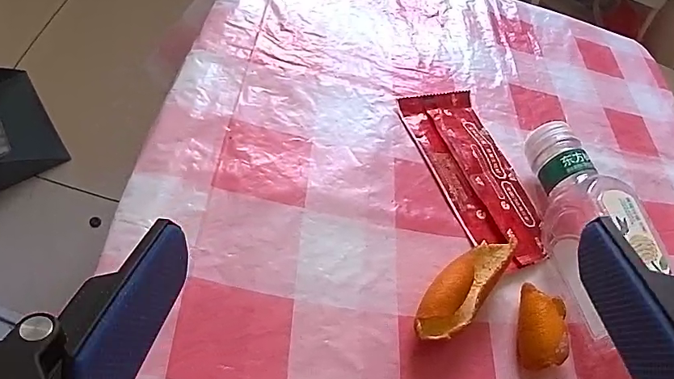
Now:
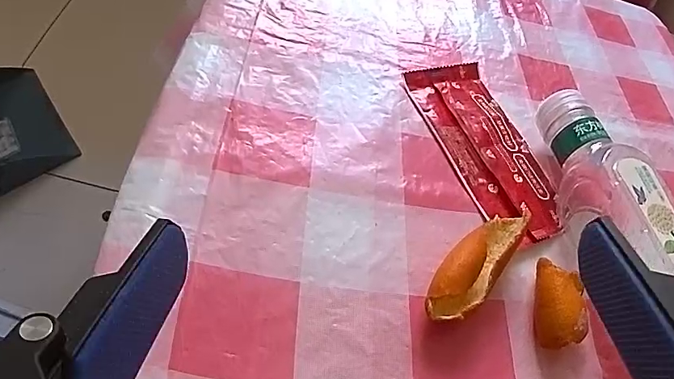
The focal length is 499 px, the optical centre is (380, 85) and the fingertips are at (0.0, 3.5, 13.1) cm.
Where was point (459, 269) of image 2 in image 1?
[447, 291]
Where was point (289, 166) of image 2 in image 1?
[285, 186]
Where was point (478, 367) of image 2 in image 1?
out of view
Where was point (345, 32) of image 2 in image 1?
[342, 56]
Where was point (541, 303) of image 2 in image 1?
[524, 326]
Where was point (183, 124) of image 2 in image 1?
[182, 141]
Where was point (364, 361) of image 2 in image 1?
[354, 377]
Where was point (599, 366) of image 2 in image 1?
out of view
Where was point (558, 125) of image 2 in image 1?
[545, 156]
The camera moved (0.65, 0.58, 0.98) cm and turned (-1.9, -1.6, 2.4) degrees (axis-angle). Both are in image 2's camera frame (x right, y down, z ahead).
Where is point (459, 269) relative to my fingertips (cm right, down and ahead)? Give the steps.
In image 1: (447, 291)
Lens distortion: too large to triangulate
Estimated depth ≈ 23.7 cm
Right of the camera ≈ 4.0 cm
Down from the camera ≈ 9.3 cm
From the fingertips = (right, down, depth) − fingertips = (4.0, 9.3, 23.7) − (0.0, 3.5, 13.1) = (4.0, 5.8, 10.6) cm
Between the fingers? no
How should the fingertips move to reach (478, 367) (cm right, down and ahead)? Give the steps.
In image 1: out of view, so can't triangulate
Estimated depth ≈ 21.8 cm
Right of the camera ≈ 5.0 cm
Down from the camera ≈ 14.2 cm
From the fingertips = (right, down, depth) − fingertips = (5.0, 14.2, 21.8) − (0.0, 3.5, 13.1) = (5.0, 10.7, 8.7) cm
Between the fingers? no
